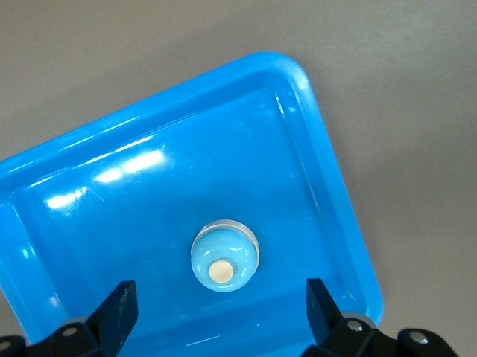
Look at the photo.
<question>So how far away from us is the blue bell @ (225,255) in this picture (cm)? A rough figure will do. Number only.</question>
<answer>24</answer>
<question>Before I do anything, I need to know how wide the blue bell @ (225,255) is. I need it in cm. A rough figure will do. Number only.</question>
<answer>6</answer>
